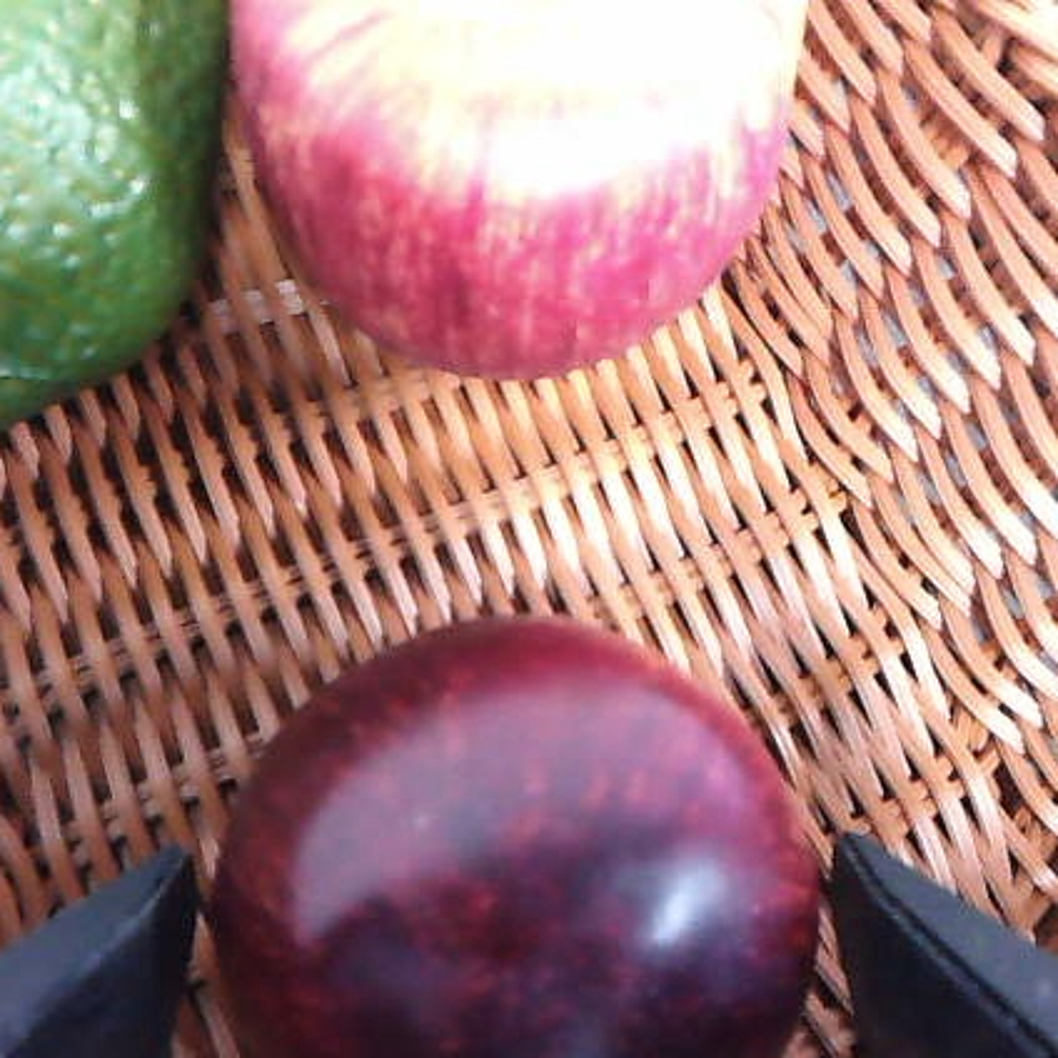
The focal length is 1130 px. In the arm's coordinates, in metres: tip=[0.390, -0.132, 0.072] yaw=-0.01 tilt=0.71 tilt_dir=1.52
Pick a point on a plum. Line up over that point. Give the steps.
Plum: at (515, 914)
Where the gripper would land: (526, 872)
Offset right in the picture ~ -0.002 m
Offset up in the picture ~ -0.006 m
Picture right, in the arm's axes = (cos(yaw), sin(yaw)) = (cos(-0.01), sin(-0.01)) = (1.000, -0.010)
Picture up, in the arm's axes = (-sin(yaw), cos(yaw)) = (0.010, 1.000)
Move = offset right * picture right + offset up * picture up = -0.002 * (1.000, -0.010) + (-0.006) * (0.010, 1.000) = (-0.002, -0.006) m
New position = tip + move = (0.390, -0.132) + (-0.002, -0.006) = (0.388, -0.138) m
Distance to move = sqrt((-0.002)**2 + (-0.006)**2) = 0.006 m
Lined up before moving (within 0.02 m)? 0.006 < 0.02, so yes
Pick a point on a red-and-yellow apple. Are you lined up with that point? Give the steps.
Red-and-yellow apple: at (500, 173)
Where the gripper would land: (526, 872)
Offset right in the picture ~ -0.004 m
Offset up in the picture ~ 0.067 m
Picture right, in the arm's axes = (cos(yaw), sin(yaw)) = (cos(-0.01), sin(-0.01)) = (1.000, -0.010)
Picture up, in the arm's axes = (-sin(yaw), cos(yaw)) = (0.010, 1.000)
Move = offset right * picture right + offset up * picture up = -0.004 * (1.000, -0.010) + 0.067 * (0.010, 1.000) = (-0.003, 0.067) m
New position = tip + move = (0.390, -0.132) + (-0.003, 0.067) = (0.387, -0.065) m
Distance to move = sqrt((-0.003)**2 + 0.067**2) = 0.067 m
Lined up (within 0.02 m)? 0.067 >= 0.02, so no
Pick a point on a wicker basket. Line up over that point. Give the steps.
Wicker basket: at (899, 502)
Where the gripper would land: (526, 872)
Offset right in the picture ~ 0.056 m
Offset up in the picture ~ 0.058 m
Picture right, in the arm's axes = (cos(yaw), sin(yaw)) = (cos(-0.01), sin(-0.01)) = (1.000, -0.010)
Picture up, in the arm's axes = (-sin(yaw), cos(yaw)) = (0.010, 1.000)
Move = offset right * picture right + offset up * picture up = 0.056 * (1.000, -0.010) + 0.058 * (0.010, 1.000) = (0.057, 0.057) m
New position = tip + move = (0.390, -0.132) + (0.057, 0.057) = (0.447, -0.075) m
Distance to move = sqrt(0.057**2 + 0.057**2) = 0.081 m
Lined up before moving (within 0.02 m)? 0.081 >= 0.02, so no
